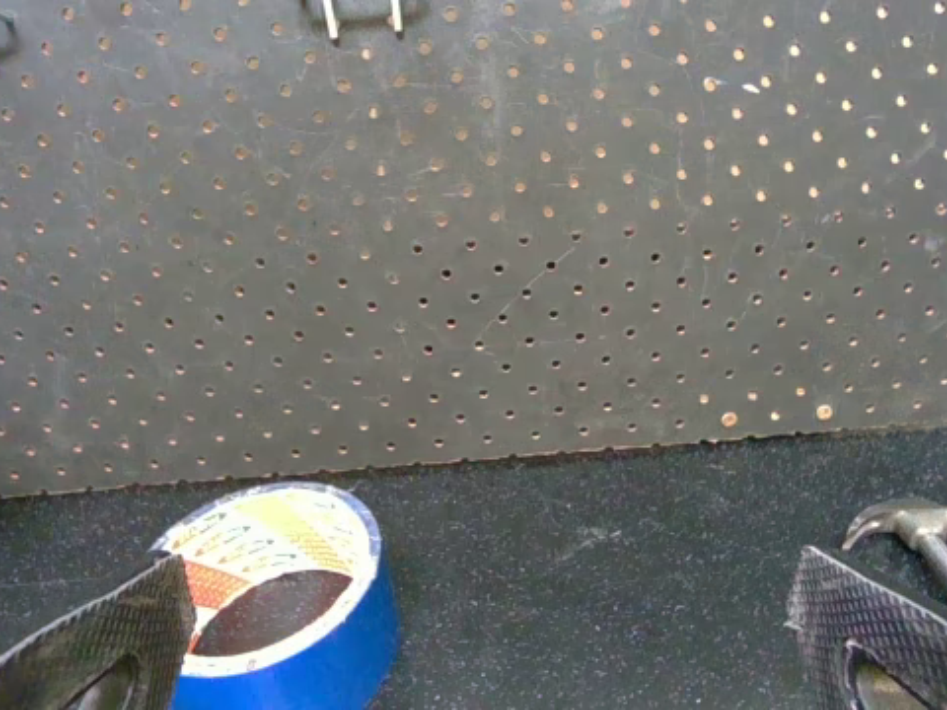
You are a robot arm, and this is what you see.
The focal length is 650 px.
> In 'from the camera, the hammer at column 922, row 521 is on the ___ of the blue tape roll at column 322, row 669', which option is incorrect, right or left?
left
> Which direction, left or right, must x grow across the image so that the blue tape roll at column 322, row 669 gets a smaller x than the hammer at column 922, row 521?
right
